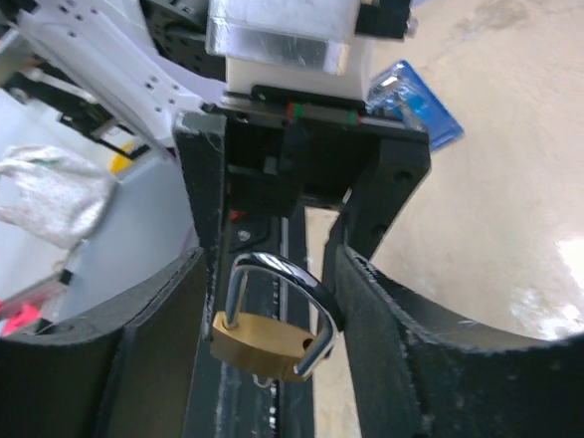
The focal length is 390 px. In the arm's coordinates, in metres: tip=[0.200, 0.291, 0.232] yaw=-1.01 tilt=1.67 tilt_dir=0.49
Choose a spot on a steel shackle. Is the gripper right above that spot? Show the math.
Steel shackle: pixel (240, 276)
Where the gripper would land: (449, 417)
Gap right in the image: about -0.016 m
Gap up in the image: about -0.003 m
Image right, in the arm's axes = (cos(yaw), sin(yaw)) = (cos(-1.01), sin(-1.01)) = (0.532, -0.847)
Image up, in the arm's axes = (-sin(yaw), cos(yaw)) = (0.847, 0.532)
Move = gap right * image right + gap up * image up = -0.016 * (0.532, -0.847) + (-0.003) * (0.847, 0.532) = (-0.011, 0.012) m
Goal = tip + move = (0.200, 0.291) + (-0.011, 0.012) = (0.189, 0.303) m
Distance to move = sqrt((-0.011)^2 + 0.012^2) = 0.016 m
Lined up (within 0.02 m)? 0.016 < 0.02, so yes
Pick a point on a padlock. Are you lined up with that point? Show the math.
Padlock: pixel (267, 347)
Where the gripper would land: (449, 417)
Gap right in the image: about -0.038 m
Gap up in the image: about -0.006 m (measured in the arm's xy plane; from this camera angle, the point appears above the landing spot)
Image right, in the arm's axes = (cos(yaw), sin(yaw)) = (cos(-1.01), sin(-1.01)) = (0.532, -0.847)
Image up, in the arm's axes = (-sin(yaw), cos(yaw)) = (0.847, 0.532)
Move = gap right * image right + gap up * image up = -0.038 * (0.532, -0.847) + (-0.006) * (0.847, 0.532) = (-0.025, 0.029) m
Goal = tip + move = (0.200, 0.291) + (-0.025, 0.029) = (0.175, 0.320) m
Distance to move = sqrt((-0.025)^2 + 0.029^2) = 0.038 m
Lined up (within 0.02 m)? 0.038 >= 0.02, so no
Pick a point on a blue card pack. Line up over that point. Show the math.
Blue card pack: pixel (443, 128)
Where the gripper would land: (449, 417)
Gap right in the image: about 0.088 m
Gap up in the image: about 0.273 m
Image right, in the arm's axes = (cos(yaw), sin(yaw)) = (cos(-1.01), sin(-1.01)) = (0.532, -0.847)
Image up, in the arm's axes = (-sin(yaw), cos(yaw)) = (0.847, 0.532)
Move = gap right * image right + gap up * image up = 0.088 * (0.532, -0.847) + 0.273 * (0.847, 0.532) = (0.278, 0.071) m
Goal = tip + move = (0.200, 0.291) + (0.278, 0.071) = (0.478, 0.362) m
Distance to move = sqrt(0.278^2 + 0.071^2) = 0.287 m
Lined up to begin with (within 0.02 m)? 0.287 >= 0.02, so no
